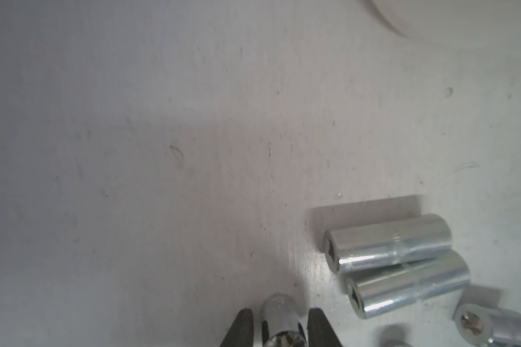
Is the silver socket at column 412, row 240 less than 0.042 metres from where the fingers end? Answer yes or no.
no
